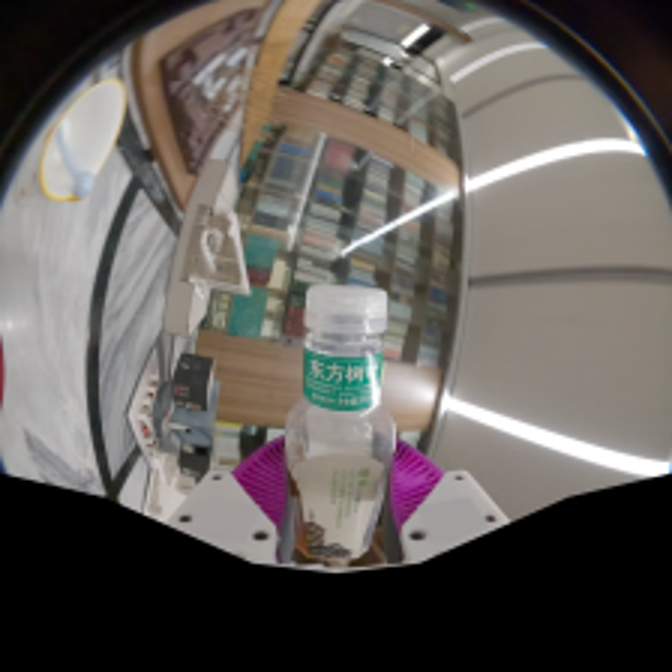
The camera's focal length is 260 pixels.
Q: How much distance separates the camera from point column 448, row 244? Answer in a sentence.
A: From the viewpoint of this photo, point column 448, row 244 is 2.91 m away.
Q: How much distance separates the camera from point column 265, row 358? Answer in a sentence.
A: From the viewpoint of this photo, point column 265, row 358 is 2.20 m away.
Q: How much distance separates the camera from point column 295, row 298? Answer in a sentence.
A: From the viewpoint of this photo, point column 295, row 298 is 2.28 m away.
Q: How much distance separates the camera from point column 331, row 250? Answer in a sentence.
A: From the viewpoint of this photo, point column 331, row 250 is 2.37 m away.
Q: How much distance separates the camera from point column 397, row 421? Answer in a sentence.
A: From the viewpoint of this photo, point column 397, row 421 is 2.77 m away.
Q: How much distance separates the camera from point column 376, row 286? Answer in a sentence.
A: From the viewpoint of this photo, point column 376, row 286 is 2.57 m away.
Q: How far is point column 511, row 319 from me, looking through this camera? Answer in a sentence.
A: Along the camera's viewing axis, point column 511, row 319 is 2.30 m out.
